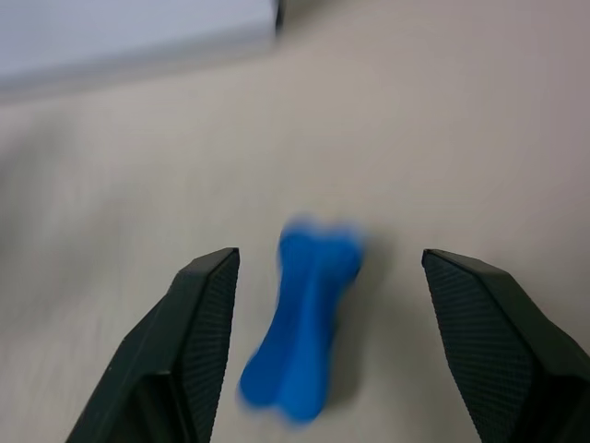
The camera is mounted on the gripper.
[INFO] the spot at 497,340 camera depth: 6.7 centimetres.
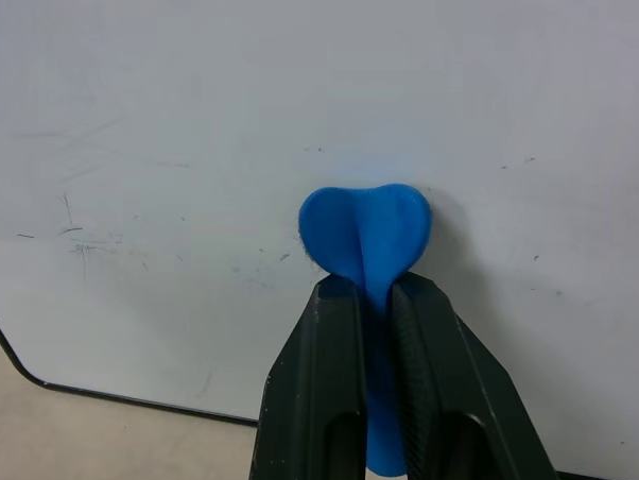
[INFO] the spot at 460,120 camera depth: 8.7 centimetres.
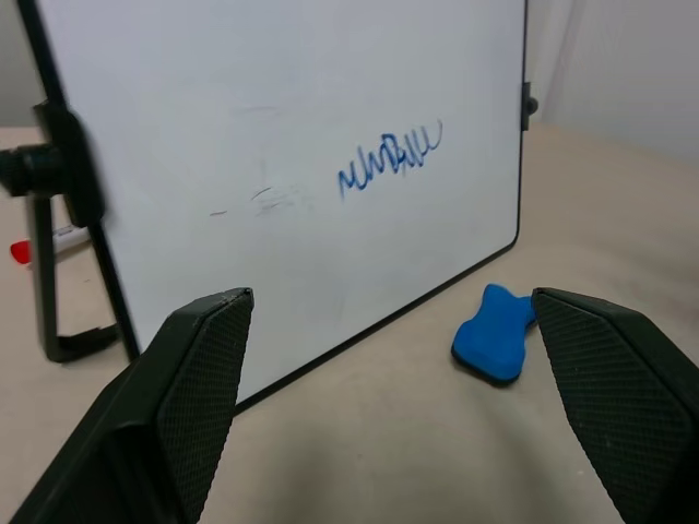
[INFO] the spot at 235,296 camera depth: 9.3 centimetres.
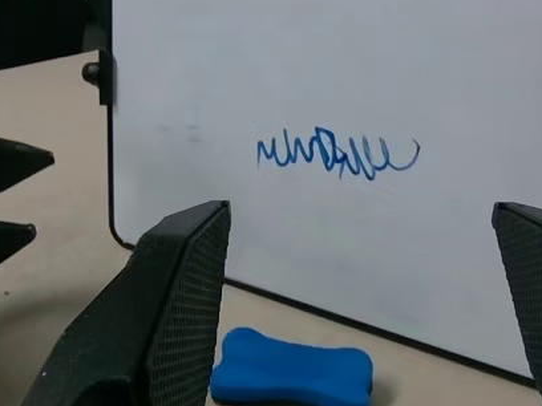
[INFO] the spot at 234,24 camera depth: 24.5 centimetres.
